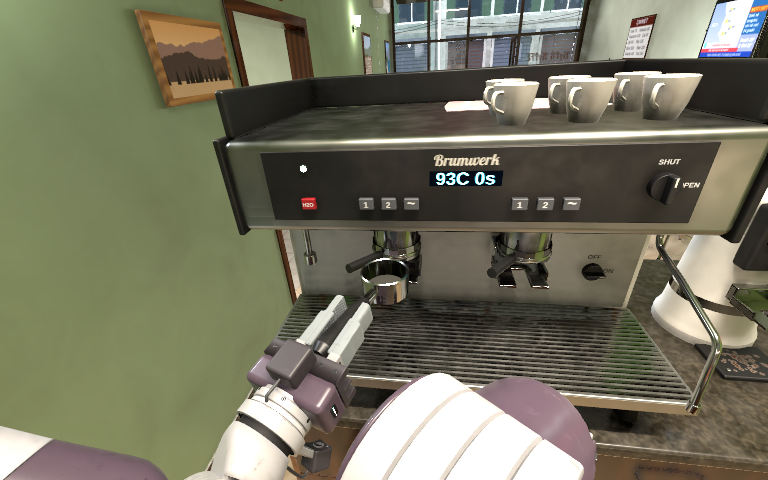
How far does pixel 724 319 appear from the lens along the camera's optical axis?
69.8 centimetres

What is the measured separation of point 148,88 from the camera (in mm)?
1309

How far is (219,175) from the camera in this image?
174.6 centimetres

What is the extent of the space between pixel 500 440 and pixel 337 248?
62.7cm

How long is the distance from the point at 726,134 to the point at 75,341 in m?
1.60

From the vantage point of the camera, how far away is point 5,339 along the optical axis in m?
0.89

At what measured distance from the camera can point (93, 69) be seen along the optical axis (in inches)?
43.29

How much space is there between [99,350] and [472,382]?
1.26 m

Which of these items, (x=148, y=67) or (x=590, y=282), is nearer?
(x=590, y=282)

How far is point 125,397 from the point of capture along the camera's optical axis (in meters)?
1.24

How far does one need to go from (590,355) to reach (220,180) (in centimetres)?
176.8

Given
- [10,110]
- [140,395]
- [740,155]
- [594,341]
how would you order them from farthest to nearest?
[140,395], [10,110], [594,341], [740,155]

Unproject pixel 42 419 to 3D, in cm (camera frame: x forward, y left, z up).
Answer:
(97.3, 99.7, -52.4)

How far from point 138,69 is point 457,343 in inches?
59.11

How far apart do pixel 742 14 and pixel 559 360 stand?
468.5cm

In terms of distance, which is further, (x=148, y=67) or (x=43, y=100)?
(x=148, y=67)

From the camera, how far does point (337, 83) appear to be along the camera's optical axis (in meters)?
0.81

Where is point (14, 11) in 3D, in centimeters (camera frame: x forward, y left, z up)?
(89.3, 99.0, 61.2)

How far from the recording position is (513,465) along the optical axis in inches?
4.62

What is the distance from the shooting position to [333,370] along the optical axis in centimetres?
32.4

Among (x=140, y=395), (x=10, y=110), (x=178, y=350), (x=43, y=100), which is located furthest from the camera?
(x=178, y=350)

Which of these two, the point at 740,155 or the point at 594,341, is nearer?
the point at 740,155

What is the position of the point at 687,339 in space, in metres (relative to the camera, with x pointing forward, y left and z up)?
(0.746, -0.679, -0.223)
